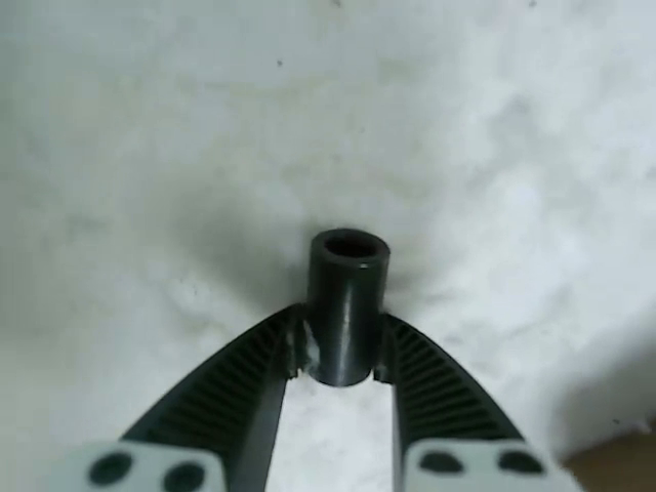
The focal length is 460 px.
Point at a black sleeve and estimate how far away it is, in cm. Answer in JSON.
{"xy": [347, 286], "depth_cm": 9.7}
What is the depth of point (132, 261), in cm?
11.0
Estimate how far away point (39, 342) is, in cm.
12.2
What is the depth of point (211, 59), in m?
0.09
